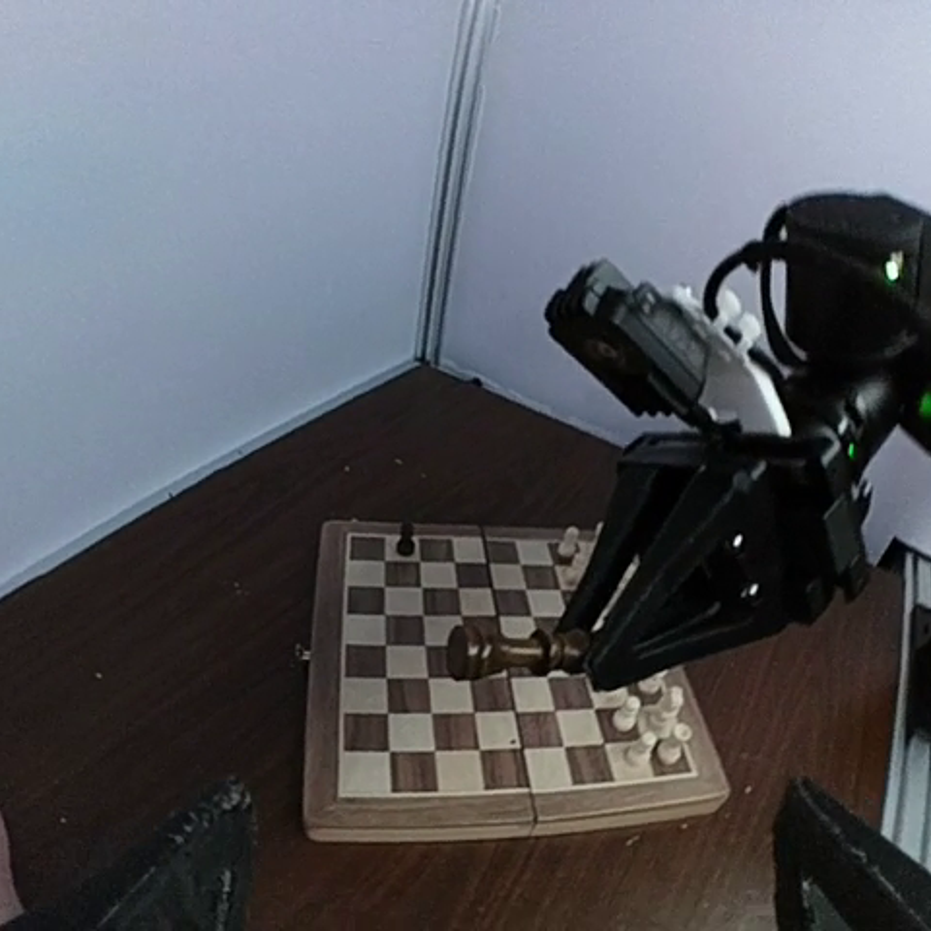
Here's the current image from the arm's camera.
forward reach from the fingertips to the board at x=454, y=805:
0.194 m.
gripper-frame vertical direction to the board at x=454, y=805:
Down.
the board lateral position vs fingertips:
Left 0.038 m.
